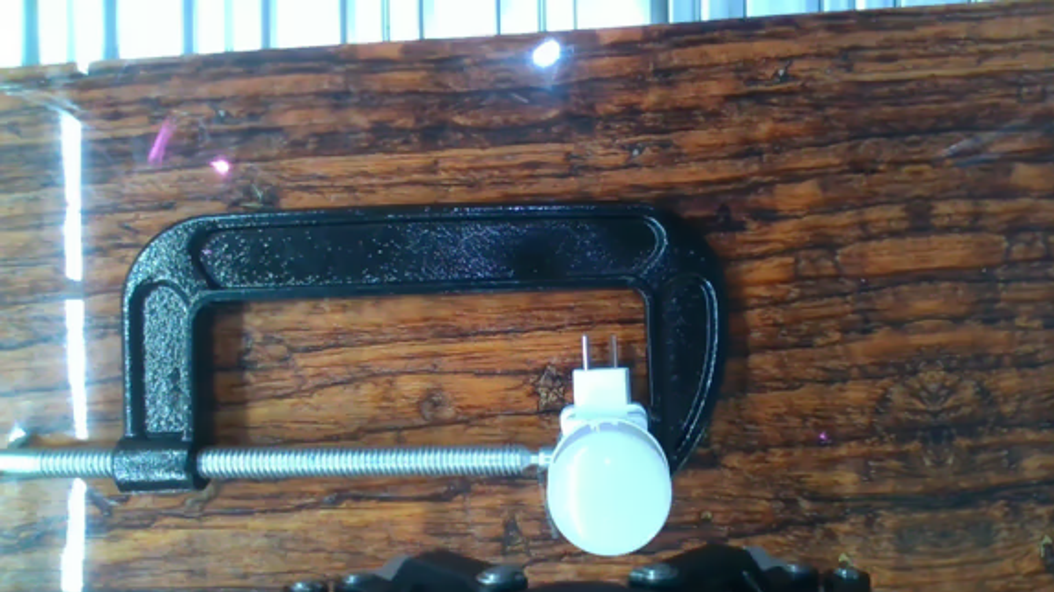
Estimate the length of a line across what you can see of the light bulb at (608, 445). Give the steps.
Actual size: about 4.1 cm
Endpoints: (556, 445), (659, 445)
Size in the image = 659 - 556 = 103 px
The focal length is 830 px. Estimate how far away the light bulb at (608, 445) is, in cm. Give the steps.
Depth = focal length * actual size / size in the image = 830 * 4.1 / 103 = 33.0 cm
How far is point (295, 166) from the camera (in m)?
0.419
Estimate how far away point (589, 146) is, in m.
0.422
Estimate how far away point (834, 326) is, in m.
0.425
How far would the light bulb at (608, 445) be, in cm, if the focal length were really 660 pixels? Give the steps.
Depth = focal length * actual size / size in the image = 660 * 4.1 / 103 = 26.3 cm
